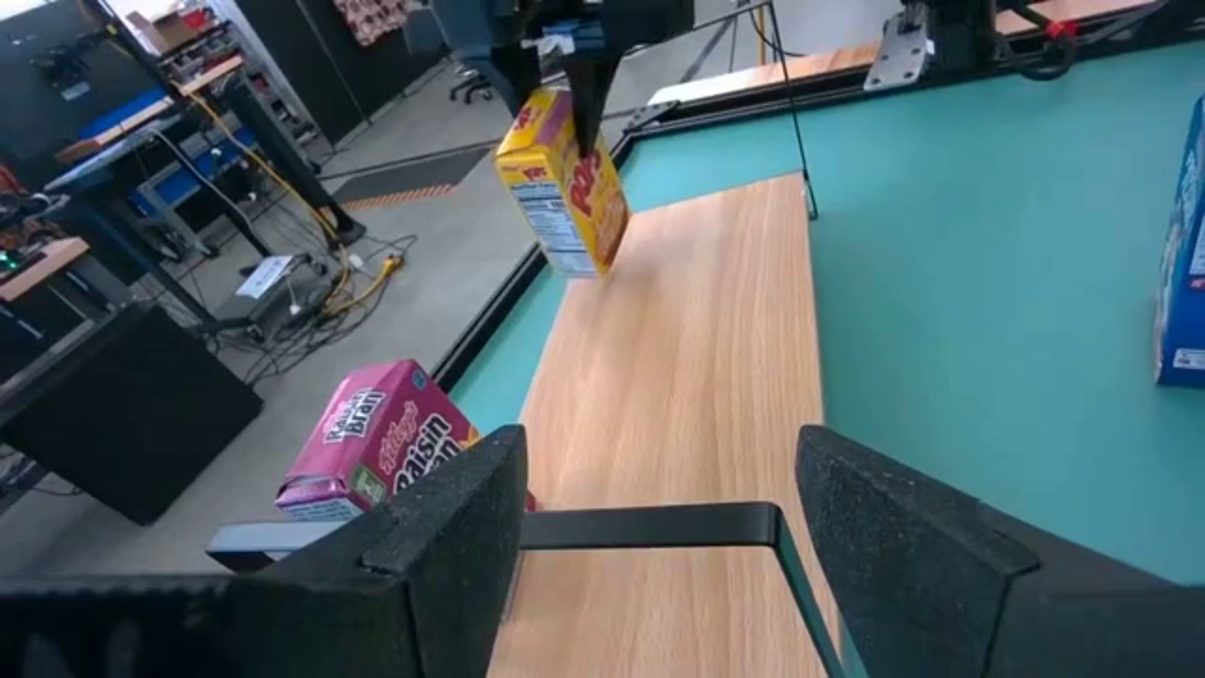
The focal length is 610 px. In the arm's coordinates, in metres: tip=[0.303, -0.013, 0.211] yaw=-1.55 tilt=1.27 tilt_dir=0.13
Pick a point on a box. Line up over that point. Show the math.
Box: pixel (562, 185)
Spot straight below the gripper: below the image
Gap right in the image ≈ -0.067 m
Gap up in the image ≈ 0.305 m
Image right, in the arm's axes = (cos(yaw), sin(yaw)) = (cos(-1.55), sin(-1.55)) = (0.021, -1.000)
Image up, in the arm's axes = (-sin(yaw), cos(yaw)) = (1.000, 0.021)
Move = gap right × image right + gap up × image up = -0.067 × (0.021, -1.000) + 0.305 × (1.000, 0.021) = (0.304, 0.073) m
New position = tip + move = (0.303, -0.013) + (0.304, 0.073) = (0.607, 0.060) m
Length of the move = √(0.304² + 0.073²) = 0.313 m
Lined up to begin with (within 0.02 m)? 0.313 ≥ 0.02, so no
